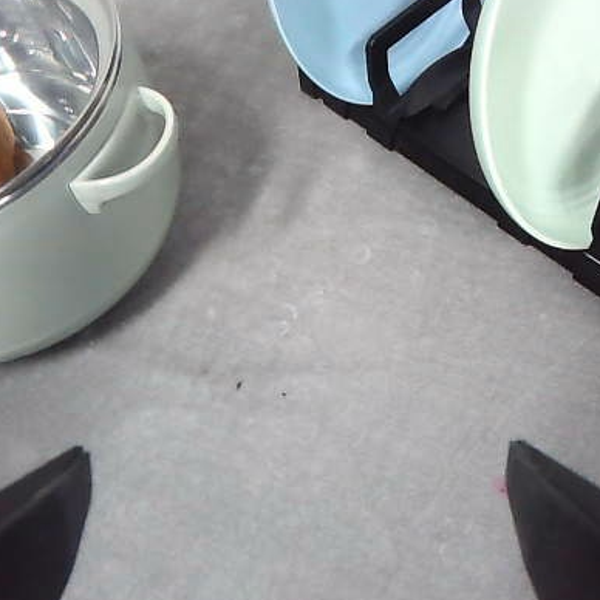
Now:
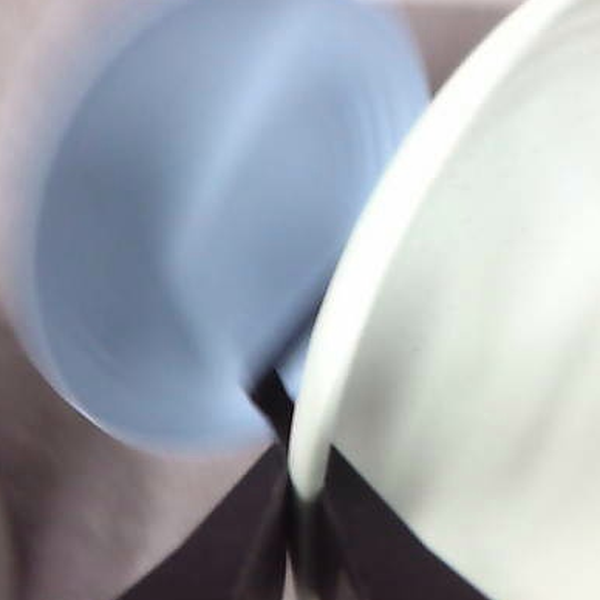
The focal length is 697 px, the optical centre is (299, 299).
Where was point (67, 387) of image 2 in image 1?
out of view
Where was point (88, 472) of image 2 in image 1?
[224, 142]
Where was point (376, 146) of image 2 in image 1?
out of view
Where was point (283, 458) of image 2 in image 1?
on the gripper
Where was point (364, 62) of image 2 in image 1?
out of view
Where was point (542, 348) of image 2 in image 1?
out of view
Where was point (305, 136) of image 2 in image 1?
out of view
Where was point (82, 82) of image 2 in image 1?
out of view
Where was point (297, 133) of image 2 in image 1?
out of view
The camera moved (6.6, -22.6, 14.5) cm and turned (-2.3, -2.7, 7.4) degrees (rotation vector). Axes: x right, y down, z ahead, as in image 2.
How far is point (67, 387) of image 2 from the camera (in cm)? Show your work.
In image 1: out of view, so can't triangulate
Estimated depth ~ 26.4 cm
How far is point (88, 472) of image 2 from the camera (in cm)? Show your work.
In image 1: (224, 142)
Lens distortion: small
With the camera's turn undone = (224, 142) rotated by (2.3, 2.7, -7.4) degrees = (235, 122)
Shift in y = 122 - 472 = -350 px
Pixels from centre = 122 - 299 = -177 px
Depth = (focal length * move down - pixels from centre * move ahead) / shift = (697 * (-22.6) - (-177) * 14.5) / (-350) = (-15752.2 - (-2566.5)) / (-350) = -13185.7 / (-350) = 37.7 cm
